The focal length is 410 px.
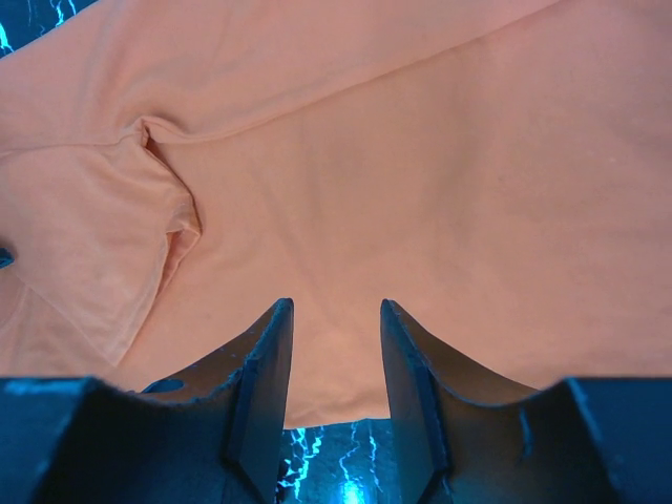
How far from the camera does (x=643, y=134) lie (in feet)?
0.694

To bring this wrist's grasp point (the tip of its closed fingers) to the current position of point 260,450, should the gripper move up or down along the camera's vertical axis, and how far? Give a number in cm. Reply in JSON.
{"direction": "down", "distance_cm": 2.4}

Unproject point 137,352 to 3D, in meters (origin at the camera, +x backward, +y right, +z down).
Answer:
(-0.330, -0.164, 0.077)

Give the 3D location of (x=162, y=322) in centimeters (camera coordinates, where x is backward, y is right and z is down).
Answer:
(-31.6, -13.7, 5.1)

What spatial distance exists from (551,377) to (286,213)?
195mm

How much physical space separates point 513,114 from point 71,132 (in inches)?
11.98

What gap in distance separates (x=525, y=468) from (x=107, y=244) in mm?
337

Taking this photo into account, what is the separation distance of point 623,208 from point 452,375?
7.81 inches

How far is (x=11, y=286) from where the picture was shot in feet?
1.151

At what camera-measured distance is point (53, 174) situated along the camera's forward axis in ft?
1.030

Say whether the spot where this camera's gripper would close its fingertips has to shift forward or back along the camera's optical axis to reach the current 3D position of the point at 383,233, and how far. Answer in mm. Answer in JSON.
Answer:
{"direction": "forward", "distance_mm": 108}

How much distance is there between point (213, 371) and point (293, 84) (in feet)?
0.698

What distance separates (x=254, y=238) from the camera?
28.1cm

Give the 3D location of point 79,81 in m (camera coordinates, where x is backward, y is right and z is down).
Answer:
(-0.292, -0.188, -0.126)

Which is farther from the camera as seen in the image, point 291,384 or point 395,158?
point 291,384

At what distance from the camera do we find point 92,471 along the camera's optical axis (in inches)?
1.44

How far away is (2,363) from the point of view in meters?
0.374

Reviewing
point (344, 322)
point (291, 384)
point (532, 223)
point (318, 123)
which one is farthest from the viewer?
point (291, 384)

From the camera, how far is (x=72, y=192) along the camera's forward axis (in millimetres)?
313

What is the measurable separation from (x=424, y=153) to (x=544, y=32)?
8.6cm

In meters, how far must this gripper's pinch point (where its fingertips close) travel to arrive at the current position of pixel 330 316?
0.130

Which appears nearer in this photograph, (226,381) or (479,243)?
(226,381)

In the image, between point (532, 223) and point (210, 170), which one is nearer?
point (532, 223)

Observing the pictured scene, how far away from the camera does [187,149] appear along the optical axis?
281mm

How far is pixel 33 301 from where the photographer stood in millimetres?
348

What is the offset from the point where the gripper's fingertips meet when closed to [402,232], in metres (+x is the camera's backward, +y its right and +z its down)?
(-0.105, 0.040, -0.034)

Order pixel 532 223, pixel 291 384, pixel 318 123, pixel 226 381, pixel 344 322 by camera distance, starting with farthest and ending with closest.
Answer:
pixel 291 384
pixel 344 322
pixel 318 123
pixel 532 223
pixel 226 381
